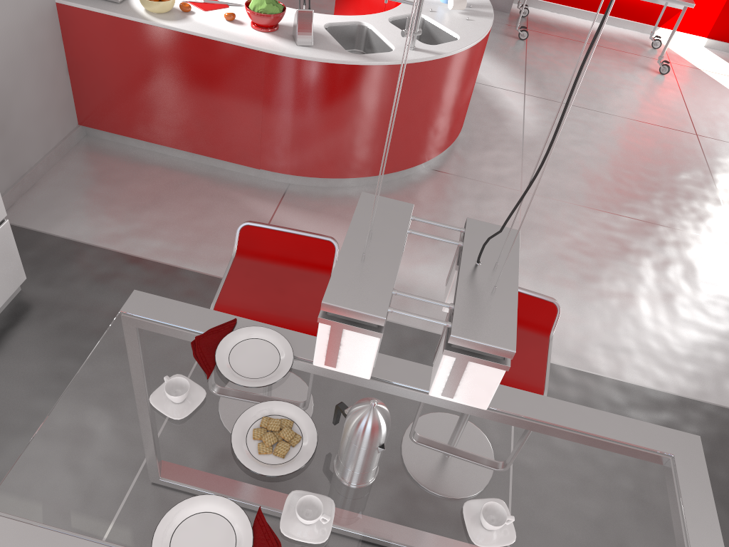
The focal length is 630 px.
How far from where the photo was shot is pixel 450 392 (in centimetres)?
103

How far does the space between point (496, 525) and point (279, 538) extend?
0.51 m

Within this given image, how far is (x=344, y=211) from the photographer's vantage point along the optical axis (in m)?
3.92

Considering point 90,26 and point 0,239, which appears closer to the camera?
point 0,239

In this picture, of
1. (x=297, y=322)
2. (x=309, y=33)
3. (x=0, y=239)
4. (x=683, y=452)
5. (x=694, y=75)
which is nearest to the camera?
(x=683, y=452)

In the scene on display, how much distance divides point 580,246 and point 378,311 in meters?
3.35

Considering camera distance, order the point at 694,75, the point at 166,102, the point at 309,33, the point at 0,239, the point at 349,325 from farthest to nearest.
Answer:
the point at 694,75
the point at 166,102
the point at 309,33
the point at 0,239
the point at 349,325

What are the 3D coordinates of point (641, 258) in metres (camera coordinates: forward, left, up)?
(4.03, -1.76, 0.10)

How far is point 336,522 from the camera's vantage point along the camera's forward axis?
1464 mm

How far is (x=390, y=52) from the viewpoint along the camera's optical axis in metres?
3.61

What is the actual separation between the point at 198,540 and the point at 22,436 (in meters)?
1.55

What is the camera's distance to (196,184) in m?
3.90

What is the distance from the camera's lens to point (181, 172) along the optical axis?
3961 mm

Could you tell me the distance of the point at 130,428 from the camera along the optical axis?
5.11ft

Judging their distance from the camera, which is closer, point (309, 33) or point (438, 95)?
point (309, 33)

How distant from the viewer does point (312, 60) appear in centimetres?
343

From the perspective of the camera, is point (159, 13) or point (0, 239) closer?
point (0, 239)

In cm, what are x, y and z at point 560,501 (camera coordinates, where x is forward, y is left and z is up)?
(159, -49, -57)

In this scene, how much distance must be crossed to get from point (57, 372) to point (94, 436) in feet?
4.75

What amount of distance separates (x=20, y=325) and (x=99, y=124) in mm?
1563

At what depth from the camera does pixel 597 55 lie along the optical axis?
6.34 m

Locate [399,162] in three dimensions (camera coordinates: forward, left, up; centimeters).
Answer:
(409, -22, 72)

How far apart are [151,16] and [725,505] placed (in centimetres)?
376
